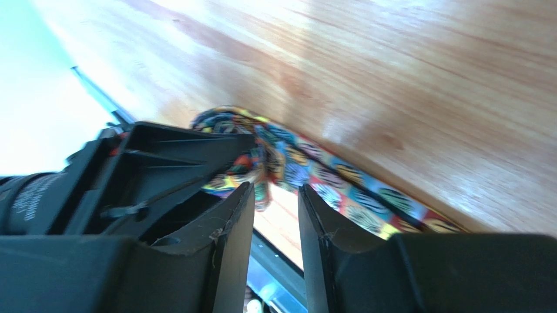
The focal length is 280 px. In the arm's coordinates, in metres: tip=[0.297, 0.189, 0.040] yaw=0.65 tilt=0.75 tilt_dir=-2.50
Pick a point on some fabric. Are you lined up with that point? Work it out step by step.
Fabric: at (289, 162)
Where the gripper would land if lowered straight down: (302, 161)
Gap right in the image ≈ -0.011 m
Gap up in the image ≈ -0.009 m
Image right, in the arm's axes = (cos(yaw), sin(yaw)) = (cos(0.65), sin(0.65)) = (0.796, 0.605)
Image up, in the arm's axes = (-sin(yaw), cos(yaw)) = (-0.605, 0.796)
Move = gap right * image right + gap up * image up = -0.011 * (0.796, 0.605) + (-0.009) * (-0.605, 0.796) = (-0.003, -0.014) m
Target = tip + move = (0.297, 0.189) + (-0.003, -0.014) = (0.294, 0.175) m
Length of the move = sqrt((-0.003)^2 + (-0.014)^2) = 0.014 m
Lined up (within 0.02 m)? 0.014 < 0.02, so yes
